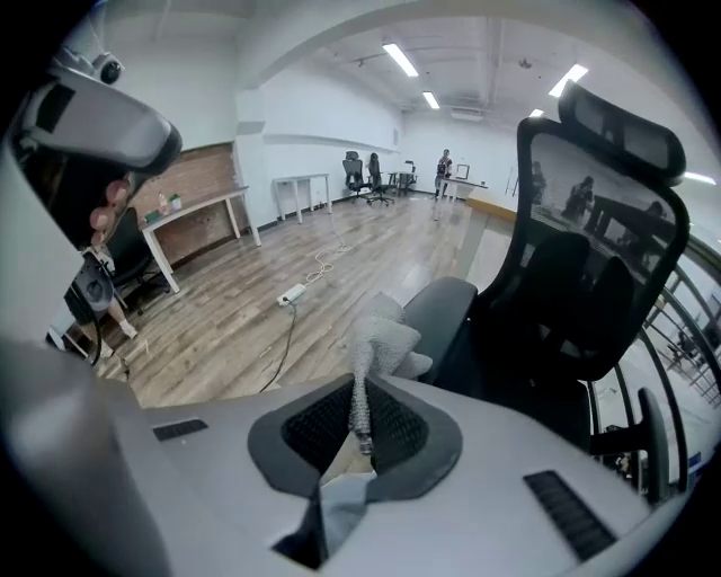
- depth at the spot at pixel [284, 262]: 1.6 m
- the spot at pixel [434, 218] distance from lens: 2.9 m
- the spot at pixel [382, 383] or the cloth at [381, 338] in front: the spot at pixel [382, 383]
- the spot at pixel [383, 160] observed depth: 4.3 m
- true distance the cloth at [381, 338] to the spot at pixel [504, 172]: 6.1 m
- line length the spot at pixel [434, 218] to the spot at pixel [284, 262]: 2.7 m
